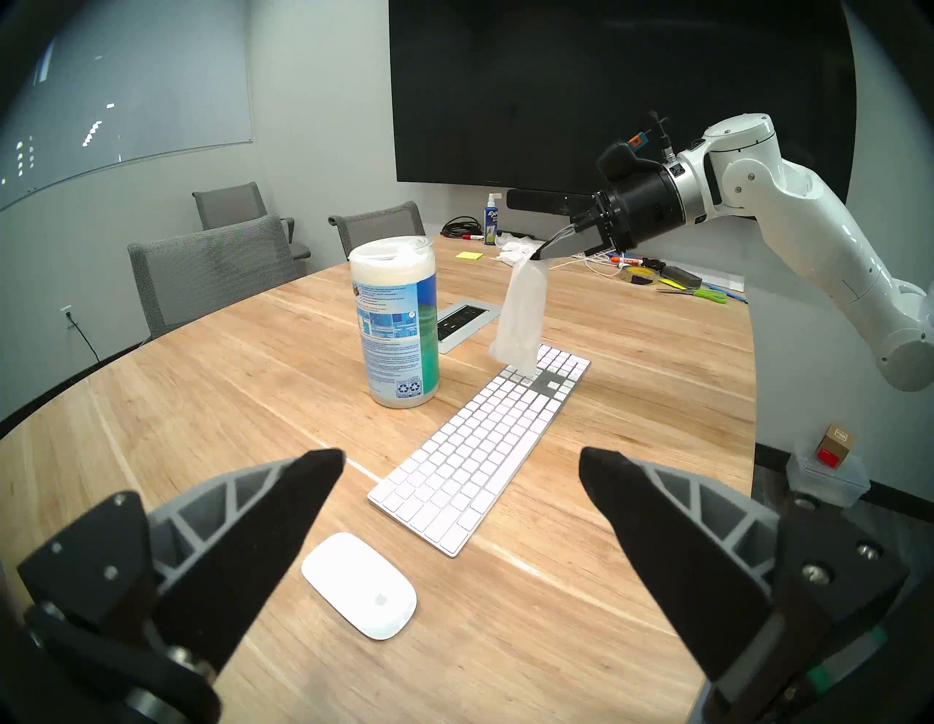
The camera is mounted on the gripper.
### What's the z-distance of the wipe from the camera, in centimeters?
around 46.2 cm

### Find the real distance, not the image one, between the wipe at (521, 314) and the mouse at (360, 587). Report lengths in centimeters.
around 35.0 cm

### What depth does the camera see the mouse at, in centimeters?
around 27.6 cm

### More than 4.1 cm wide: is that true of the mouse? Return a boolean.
true

